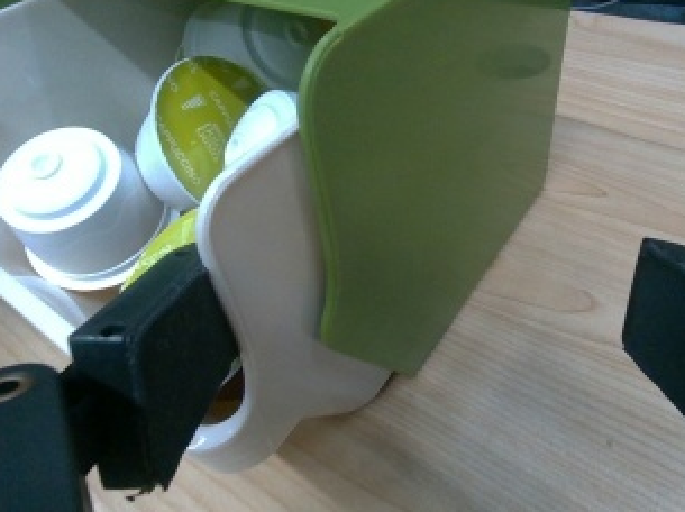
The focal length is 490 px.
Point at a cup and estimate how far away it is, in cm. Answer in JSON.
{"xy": [81, 212], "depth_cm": 14.6}
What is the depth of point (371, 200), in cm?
11.0
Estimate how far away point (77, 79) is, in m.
0.170
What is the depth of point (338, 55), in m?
0.082
